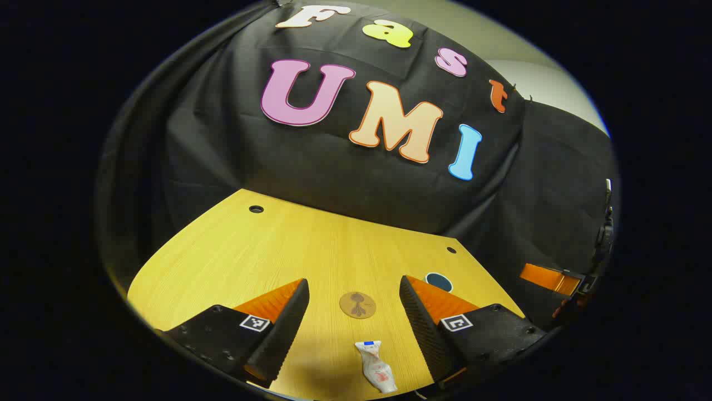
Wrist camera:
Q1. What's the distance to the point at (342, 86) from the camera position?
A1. The point at (342, 86) is at a depth of 48.5 centimetres.

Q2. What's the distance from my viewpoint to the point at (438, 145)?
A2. The camera's distance to the point at (438, 145) comes out to 62.1 centimetres.

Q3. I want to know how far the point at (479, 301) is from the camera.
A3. The distance from the camera to the point at (479, 301) is 40.9 centimetres.

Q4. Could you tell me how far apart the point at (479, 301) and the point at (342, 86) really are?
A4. Measured in 3D, the distance from the point at (479, 301) to the point at (342, 86) is 95.1 centimetres.

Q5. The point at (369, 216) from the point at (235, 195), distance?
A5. Taking depth into account, the point at (369, 216) and the point at (235, 195) are 56.0 centimetres apart.

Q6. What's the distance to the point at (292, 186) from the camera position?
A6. The distance between the lens and the point at (292, 186) is 65.4 centimetres.

